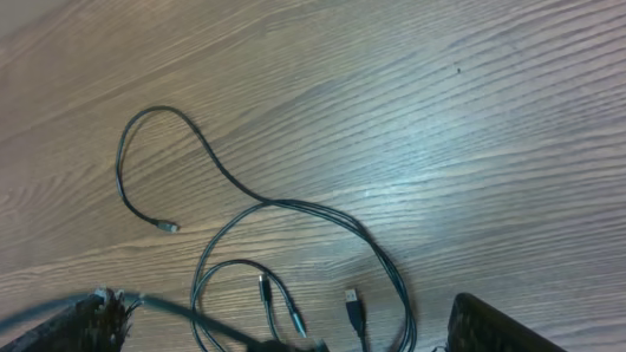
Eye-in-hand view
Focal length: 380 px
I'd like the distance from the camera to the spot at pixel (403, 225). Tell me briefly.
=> From the viewpoint of this photo, the spot at pixel (403, 225) is 15.7 in away.
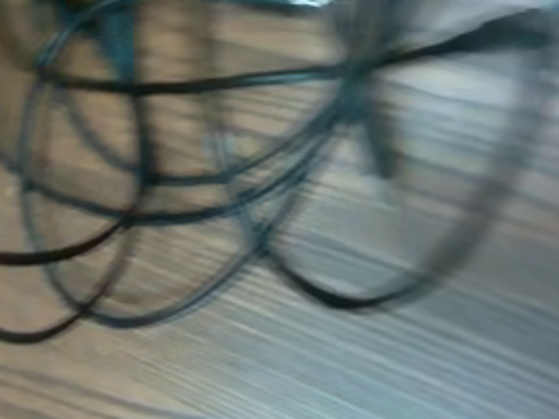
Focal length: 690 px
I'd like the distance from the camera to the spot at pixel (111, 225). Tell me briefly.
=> From the viewpoint of this photo, the spot at pixel (111, 225) is 11.7 in away.
